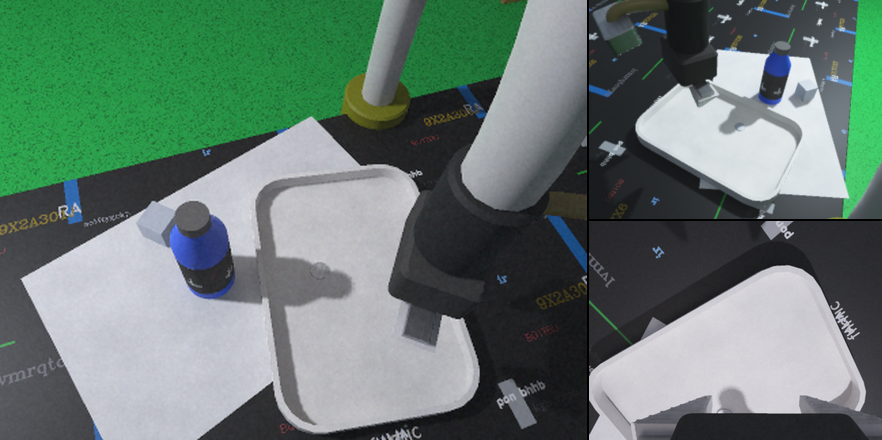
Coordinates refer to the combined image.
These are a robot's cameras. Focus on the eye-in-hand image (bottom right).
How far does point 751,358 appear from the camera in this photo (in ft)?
0.808

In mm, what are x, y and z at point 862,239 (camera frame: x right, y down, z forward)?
(128, -93, 213)

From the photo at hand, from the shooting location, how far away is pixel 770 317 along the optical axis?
0.763 ft

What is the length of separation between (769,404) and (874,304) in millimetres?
166

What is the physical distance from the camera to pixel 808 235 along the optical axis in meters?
0.213

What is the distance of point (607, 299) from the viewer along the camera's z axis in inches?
9.24

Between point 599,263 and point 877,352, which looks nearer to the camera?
point 599,263

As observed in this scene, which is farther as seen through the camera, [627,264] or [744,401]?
[744,401]

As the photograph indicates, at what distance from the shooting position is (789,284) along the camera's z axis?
0.223 meters

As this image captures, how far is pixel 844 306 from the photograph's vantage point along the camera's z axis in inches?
9.11

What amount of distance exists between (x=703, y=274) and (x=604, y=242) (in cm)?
10.7

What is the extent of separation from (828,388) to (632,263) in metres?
0.265

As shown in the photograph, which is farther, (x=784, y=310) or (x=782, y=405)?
(x=782, y=405)

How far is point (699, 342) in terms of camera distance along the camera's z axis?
0.795ft

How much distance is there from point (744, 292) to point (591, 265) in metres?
0.165

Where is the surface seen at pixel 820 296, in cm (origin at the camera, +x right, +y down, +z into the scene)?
(8.4, -3.4, 20.8)

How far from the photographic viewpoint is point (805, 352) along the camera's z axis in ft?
0.797

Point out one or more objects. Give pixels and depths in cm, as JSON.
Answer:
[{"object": "tray", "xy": [735, 356], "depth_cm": 24.6}]
